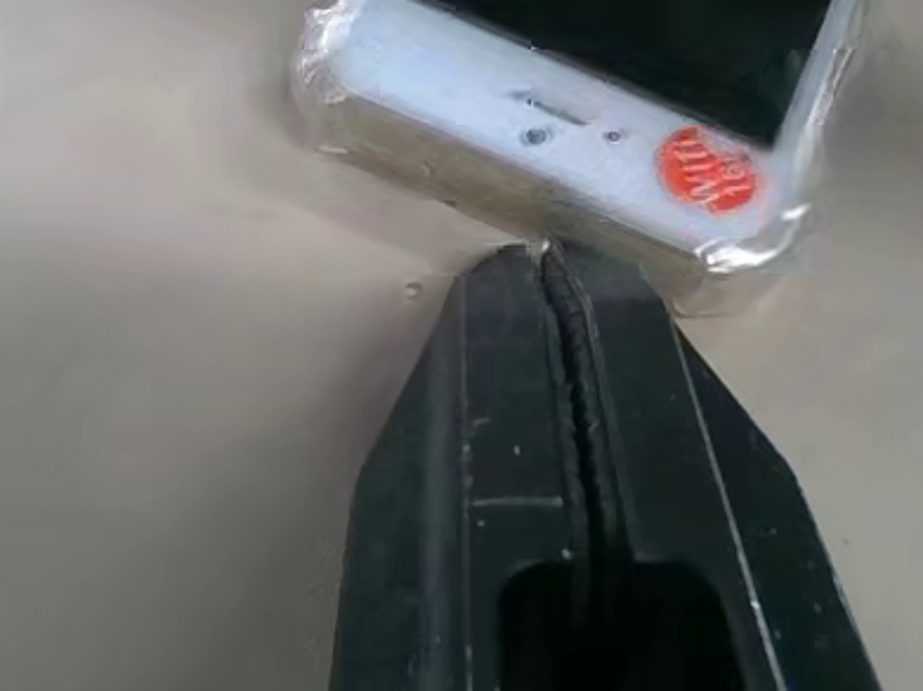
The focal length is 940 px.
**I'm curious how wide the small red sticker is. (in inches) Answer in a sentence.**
I'd say 0.4 in.

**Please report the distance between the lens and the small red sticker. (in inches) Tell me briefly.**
Roughly 4.1 in.

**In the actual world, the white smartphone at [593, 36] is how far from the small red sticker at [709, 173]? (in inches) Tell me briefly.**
Somewhere around 0.9 in.

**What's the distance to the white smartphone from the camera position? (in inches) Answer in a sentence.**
The depth is 4.4 in.

